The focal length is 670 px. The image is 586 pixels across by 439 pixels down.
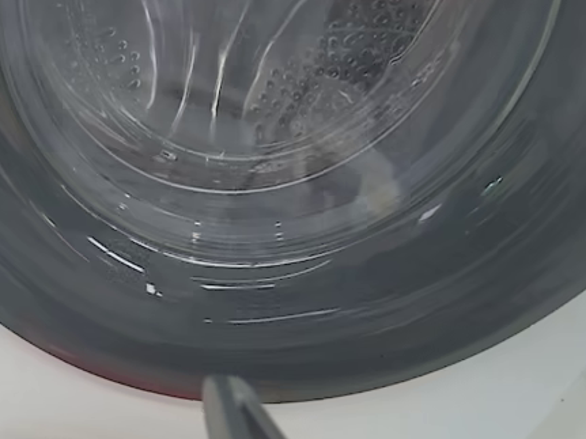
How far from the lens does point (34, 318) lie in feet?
1.272

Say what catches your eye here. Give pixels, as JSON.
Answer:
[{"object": "door", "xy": [309, 75]}]

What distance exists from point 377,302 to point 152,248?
5.18 inches

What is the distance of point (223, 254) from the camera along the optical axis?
16.24 inches

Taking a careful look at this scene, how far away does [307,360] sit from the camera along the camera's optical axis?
0.412 metres

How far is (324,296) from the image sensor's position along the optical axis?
411 mm

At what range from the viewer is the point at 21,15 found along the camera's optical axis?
34.4 centimetres

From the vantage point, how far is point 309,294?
412mm

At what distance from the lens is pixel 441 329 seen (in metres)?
0.403

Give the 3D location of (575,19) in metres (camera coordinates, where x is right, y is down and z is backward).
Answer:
(0.118, -0.086, -0.360)

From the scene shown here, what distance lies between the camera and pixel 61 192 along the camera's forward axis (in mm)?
381

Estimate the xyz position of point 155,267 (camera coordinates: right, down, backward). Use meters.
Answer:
(-0.080, 0.027, -0.403)
